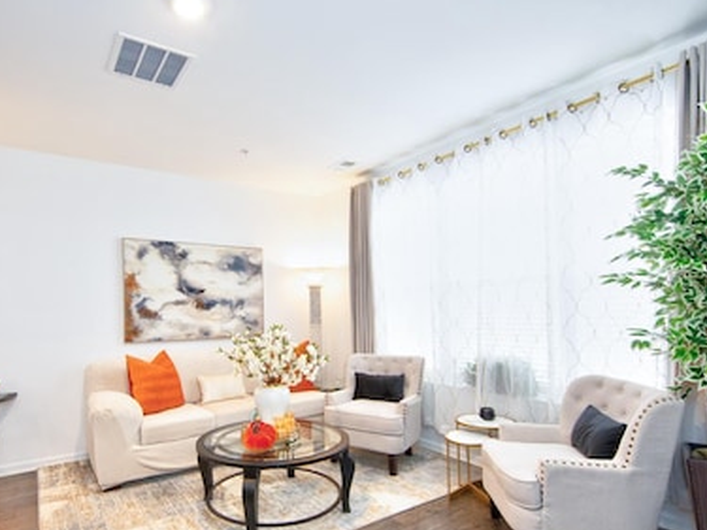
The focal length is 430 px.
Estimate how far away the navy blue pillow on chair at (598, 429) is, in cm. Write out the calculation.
Edges: (574, 422), (619, 447)
Real span ≈ 26.3 cm
Span in the image = √((619 - 574)² + (447 - 422)²) = 51 px
Distance from the camera = focal length × real span / span in the image = 430 × 26.3 / 51 = 221.7 cm
